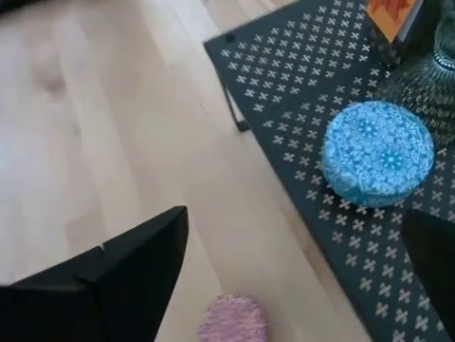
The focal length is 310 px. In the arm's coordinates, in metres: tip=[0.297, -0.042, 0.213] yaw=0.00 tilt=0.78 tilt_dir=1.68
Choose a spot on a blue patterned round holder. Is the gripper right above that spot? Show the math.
Blue patterned round holder: pixel (377, 152)
Going straight down, the gripper lands at: (303, 277)
Gap right in the image ≈ 0.046 m
Gap up in the image ≈ 0.054 m
Image right, in the arm's axes = (cos(yaw), sin(yaw)) = (cos(0.00), sin(0.00)) = (1.000, 0.000)
Image up, in the arm's axes = (-sin(yaw), cos(yaw)) = (0.000, 1.000)
Move = gap right × image right + gap up × image up = 0.046 × (1.000, 0.000) + 0.054 × (0.000, 1.000) = (0.046, 0.054) m
New position = tip + move = (0.297, -0.042) + (0.046, 0.054) = (0.343, 0.012) m
Length of the move = √(0.046² + 0.054²) = 0.071 m
Lined up (within 0.02 m)? 0.071 ≥ 0.02, so no
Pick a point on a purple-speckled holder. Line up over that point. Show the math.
Purple-speckled holder: pixel (234, 323)
Going straight down, the gripper lands at: (303, 277)
Gap right in the image ≈ -0.062 m
Gap up in the image ≈ -0.042 m
Image right, in the arm's axes = (cos(yaw), sin(yaw)) = (cos(0.00), sin(0.00)) = (1.000, 0.000)
Image up, in the arm's axes = (-sin(yaw), cos(yaw)) = (0.000, 1.000)
Move = gap right × image right + gap up × image up = -0.062 × (1.000, 0.000) + (-0.042) × (0.000, 1.000) = (-0.062, -0.042) m
New position = tip + move = (0.297, -0.042) + (-0.062, -0.042) = (0.235, -0.084) m
Length of the move = √((-0.062)² + (-0.042)²) = 0.075 m
Lined up before the move (within 0.02 m)? 0.075 ≥ 0.02, so no
